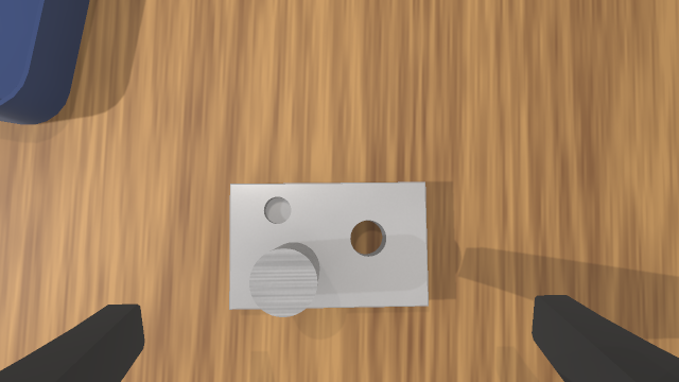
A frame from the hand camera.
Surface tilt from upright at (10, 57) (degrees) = 90
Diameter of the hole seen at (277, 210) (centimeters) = 1.1
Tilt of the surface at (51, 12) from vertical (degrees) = 0
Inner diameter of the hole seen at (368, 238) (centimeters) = 1.5
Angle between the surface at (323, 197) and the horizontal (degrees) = 0
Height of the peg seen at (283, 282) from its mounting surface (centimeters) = 4.0
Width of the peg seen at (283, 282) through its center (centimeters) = 2.2
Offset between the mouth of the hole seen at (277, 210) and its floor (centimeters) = 0.6
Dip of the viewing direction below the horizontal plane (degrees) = 86
